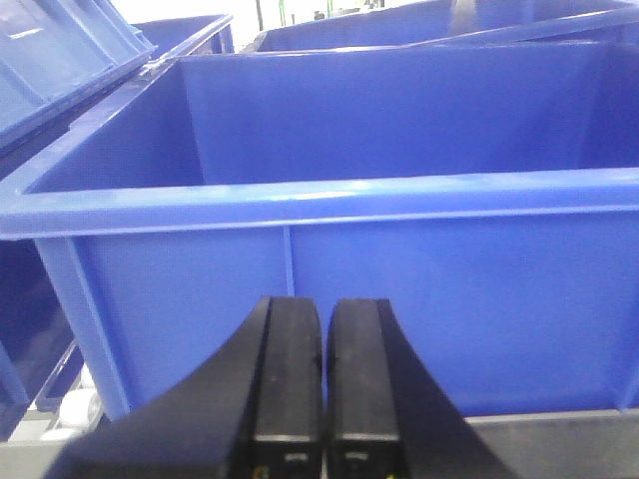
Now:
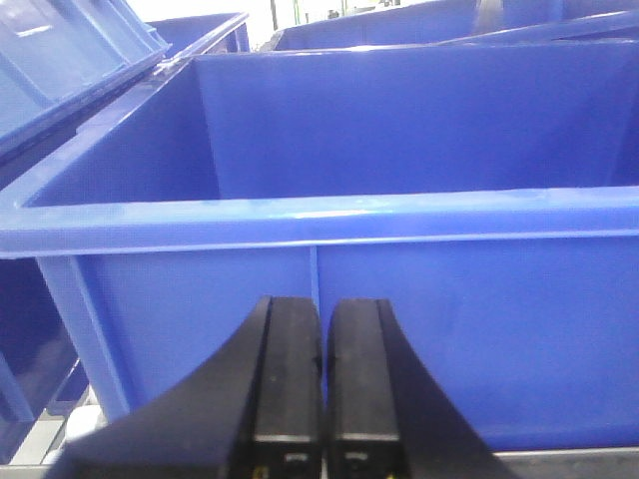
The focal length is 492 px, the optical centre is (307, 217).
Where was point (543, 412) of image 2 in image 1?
[506, 380]
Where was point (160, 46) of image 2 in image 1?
[146, 48]
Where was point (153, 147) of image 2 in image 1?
[141, 143]
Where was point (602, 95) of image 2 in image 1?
[567, 92]
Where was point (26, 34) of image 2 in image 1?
[18, 36]
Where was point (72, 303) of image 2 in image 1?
[69, 284]
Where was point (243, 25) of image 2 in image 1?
[227, 27]
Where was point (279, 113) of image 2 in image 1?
[262, 111]
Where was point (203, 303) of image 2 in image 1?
[191, 282]
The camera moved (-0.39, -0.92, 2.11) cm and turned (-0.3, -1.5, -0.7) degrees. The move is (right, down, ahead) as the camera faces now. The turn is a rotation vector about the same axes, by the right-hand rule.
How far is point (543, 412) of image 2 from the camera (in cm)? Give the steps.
Same point in image 1: (506, 380)
Lens distortion: small
Corrected for the turn = (506, 380) rotated by (0.3, 1.5, 0.7) degrees = (519, 381)
Disparity in y = 381 − 412 = -31 px
Pixels from centre = 381 − 217 = 164 px
Depth = (focal length × move down − pixels from centre × move ahead) ÷ disparity = (492 × (-0.92) − 164 × 2.11) ÷ (-31) = (-452.64 − 346.04) ÷ (-31) = -798.68 ÷ (-31) = 25.8 cm
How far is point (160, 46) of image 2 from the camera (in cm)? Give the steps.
Same point in image 1: (146, 48)
Lens distortion: small
Corrected for the turn = (146, 48) rotated by (0.3, 1.5, 0.7) degrees = (162, 45)
Disparity in x = 162 − 160 = 2 px, too small to triangulate
Estimated depth ≈ 56.6 cm
